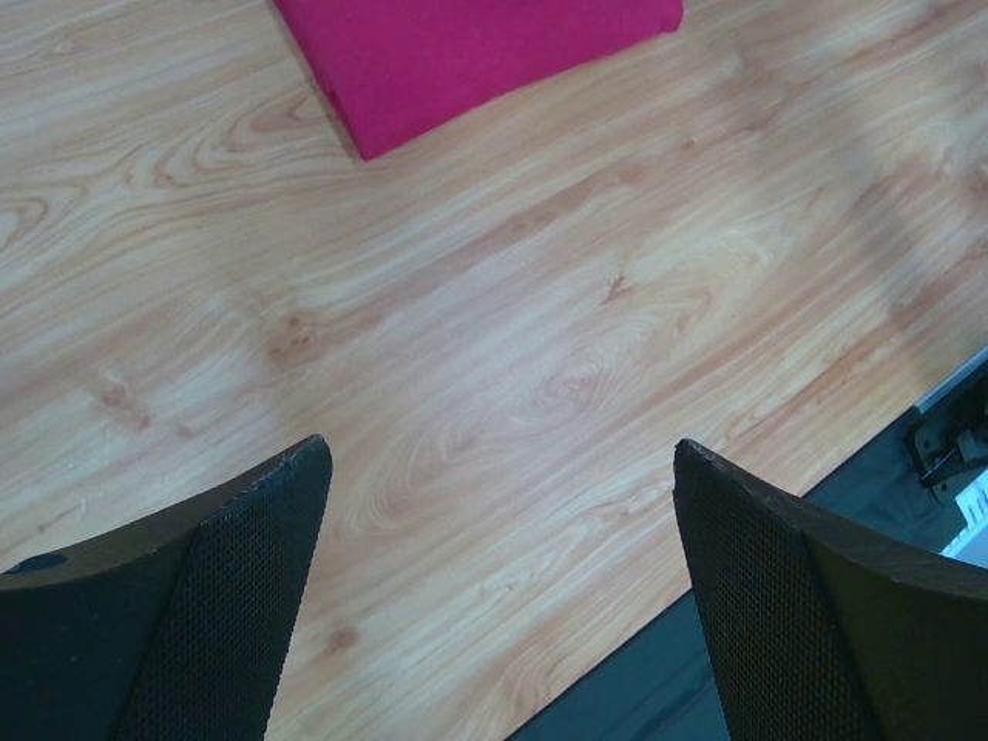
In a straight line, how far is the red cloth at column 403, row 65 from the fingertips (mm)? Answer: approx. 264 millimeters
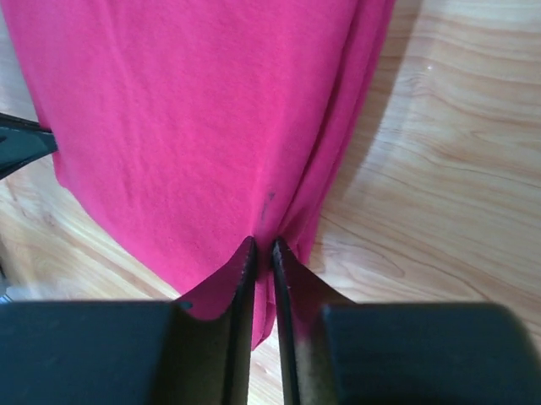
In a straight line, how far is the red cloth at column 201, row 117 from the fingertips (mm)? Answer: approx. 69 millimeters
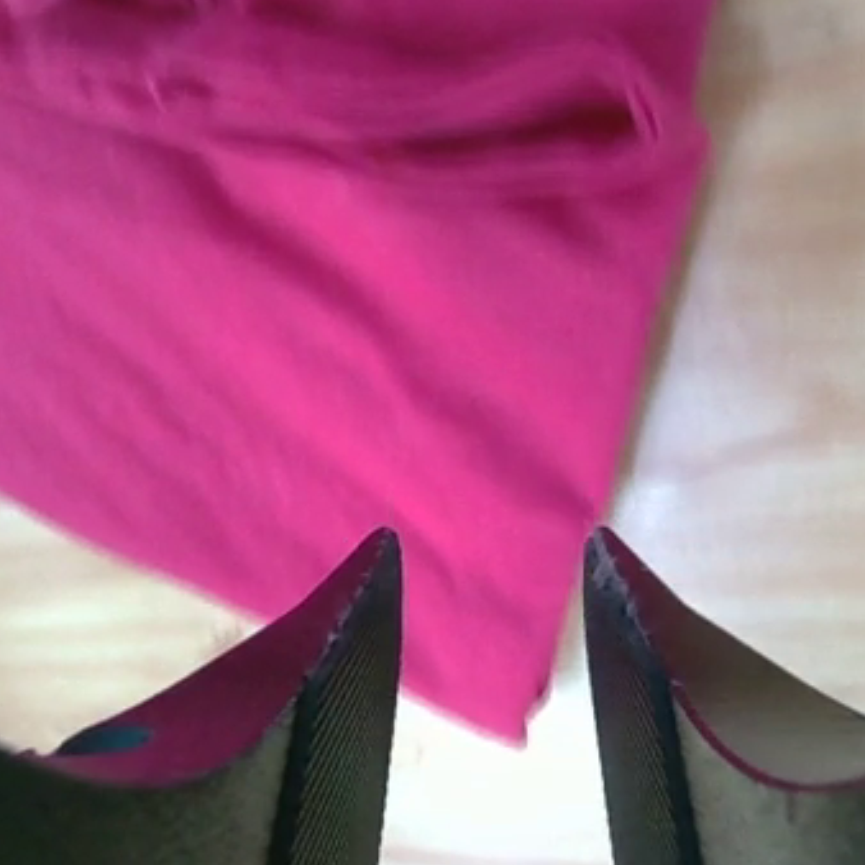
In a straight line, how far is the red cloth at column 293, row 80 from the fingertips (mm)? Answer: approx. 116 millimeters
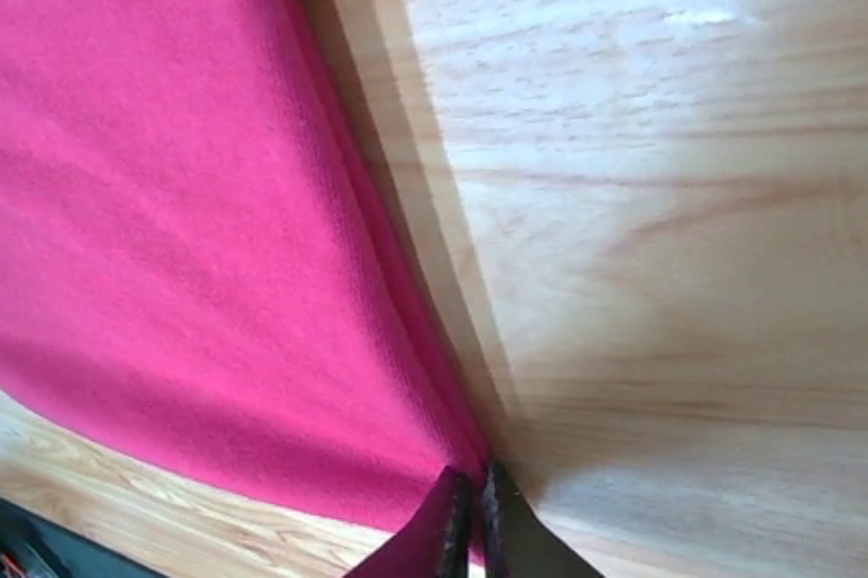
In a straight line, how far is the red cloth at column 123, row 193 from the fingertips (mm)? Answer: approx. 90 millimeters
